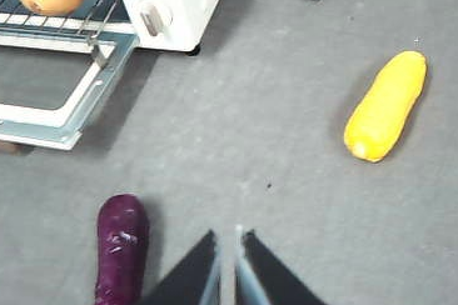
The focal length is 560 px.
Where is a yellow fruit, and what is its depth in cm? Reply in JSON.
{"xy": [376, 124], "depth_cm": 48.8}
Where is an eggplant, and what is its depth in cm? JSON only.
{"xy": [122, 223], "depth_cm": 46.3}
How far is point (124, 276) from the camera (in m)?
0.439
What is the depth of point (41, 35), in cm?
63.1
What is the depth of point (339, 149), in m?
0.525
